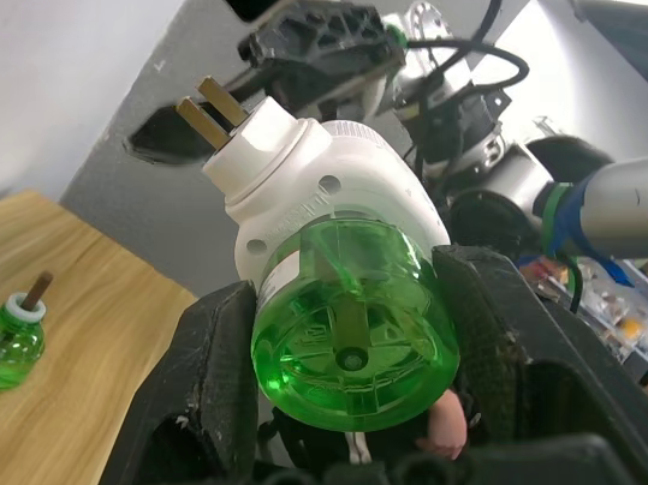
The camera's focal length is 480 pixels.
### How far away does the spot at pixel (345,330) sit from the point where this was shot? Tell me briefly.
Its depth is about 9.5cm.

### Please tell me the depth of the spot at pixel (274,23) as seen from the camera. Tell me briefly.
16.5cm.

### Which is nearer to the camera, would you say: the spot at pixel (87,264) or the spot at pixel (408,303)? Tell me briefly.
The spot at pixel (408,303) is closer to the camera.

### Which is further off, the spot at pixel (47,221) or the spot at pixel (69,355)? Tell me briefly.
the spot at pixel (47,221)

